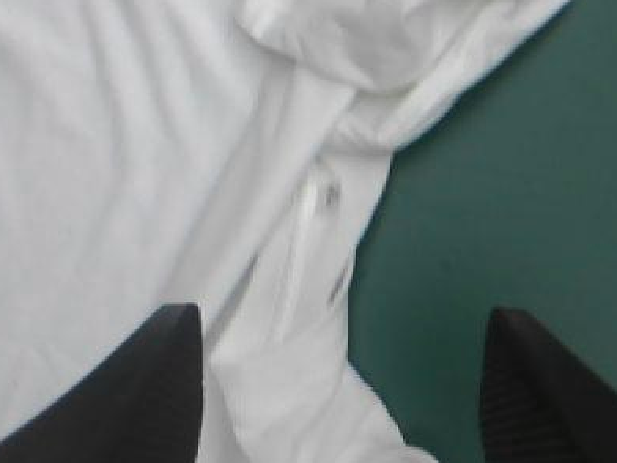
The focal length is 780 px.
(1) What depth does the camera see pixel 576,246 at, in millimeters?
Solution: Approx. 337 mm.
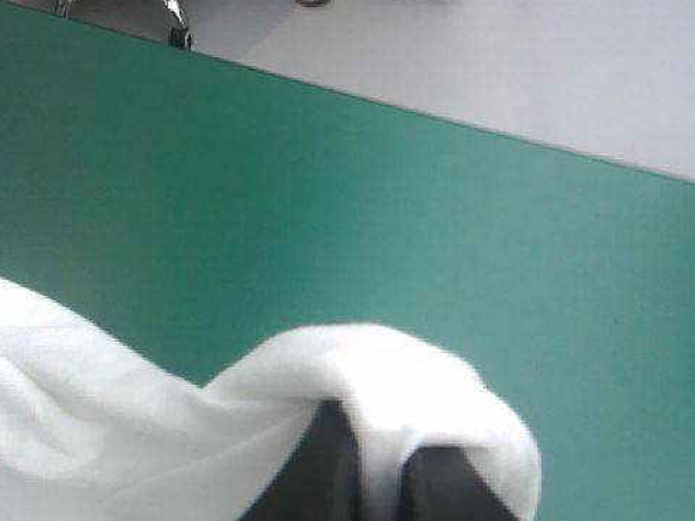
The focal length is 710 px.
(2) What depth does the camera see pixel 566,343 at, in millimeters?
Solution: Approx. 432 mm.
